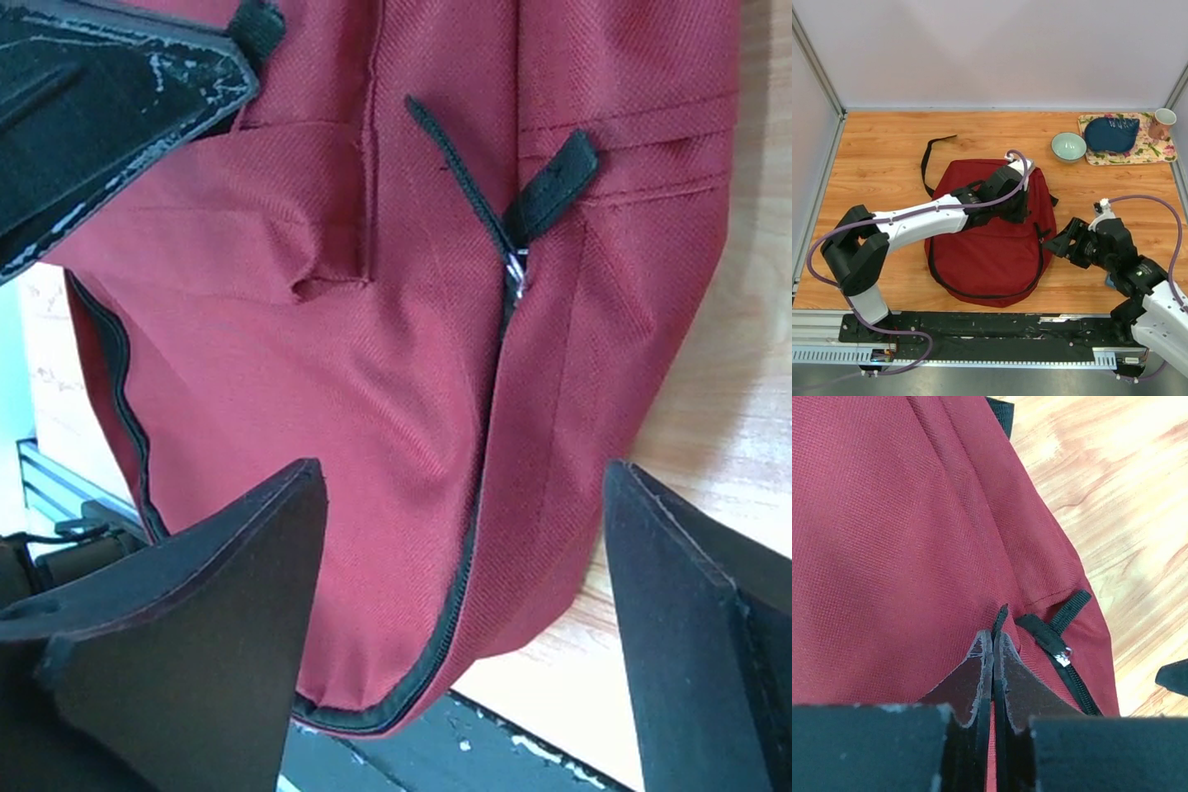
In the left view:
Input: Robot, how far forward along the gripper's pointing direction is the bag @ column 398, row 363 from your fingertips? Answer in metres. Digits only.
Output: 0.06
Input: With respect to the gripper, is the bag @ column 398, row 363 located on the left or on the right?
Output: left
